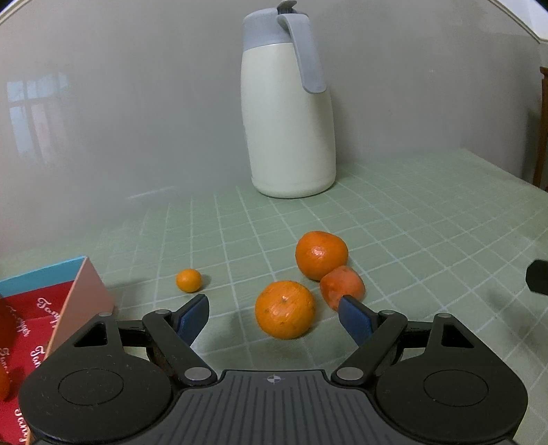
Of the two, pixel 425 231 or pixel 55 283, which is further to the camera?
pixel 425 231

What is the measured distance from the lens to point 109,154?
37.8cm

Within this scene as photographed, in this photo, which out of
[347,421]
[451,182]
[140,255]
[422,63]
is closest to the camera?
[347,421]

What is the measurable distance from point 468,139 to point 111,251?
83.2 centimetres

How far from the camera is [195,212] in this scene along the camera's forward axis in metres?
0.360

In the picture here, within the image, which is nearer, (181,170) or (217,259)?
(217,259)

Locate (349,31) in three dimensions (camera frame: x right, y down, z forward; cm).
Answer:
(14.0, -36.2, 37.5)

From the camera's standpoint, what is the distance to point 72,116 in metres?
0.326

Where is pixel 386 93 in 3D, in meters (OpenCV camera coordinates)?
(0.226, -0.266, 0.444)

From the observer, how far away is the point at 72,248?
1.060 feet

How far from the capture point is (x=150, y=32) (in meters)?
0.306

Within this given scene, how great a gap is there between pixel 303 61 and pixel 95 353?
287mm

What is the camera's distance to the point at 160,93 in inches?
14.18

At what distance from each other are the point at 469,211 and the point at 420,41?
0.414 m

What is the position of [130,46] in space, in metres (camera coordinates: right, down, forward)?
(-0.237, -0.297, 0.308)

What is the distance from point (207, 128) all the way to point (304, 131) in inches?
7.15

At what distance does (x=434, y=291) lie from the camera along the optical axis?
0.178 metres

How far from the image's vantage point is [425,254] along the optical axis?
0.219m

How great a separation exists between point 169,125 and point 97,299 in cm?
31.1

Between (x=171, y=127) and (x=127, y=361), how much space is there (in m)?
0.409

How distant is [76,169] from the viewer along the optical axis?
367 millimetres

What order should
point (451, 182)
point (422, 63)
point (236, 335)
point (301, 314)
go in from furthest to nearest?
point (422, 63)
point (451, 182)
point (236, 335)
point (301, 314)

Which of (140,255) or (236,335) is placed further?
(140,255)
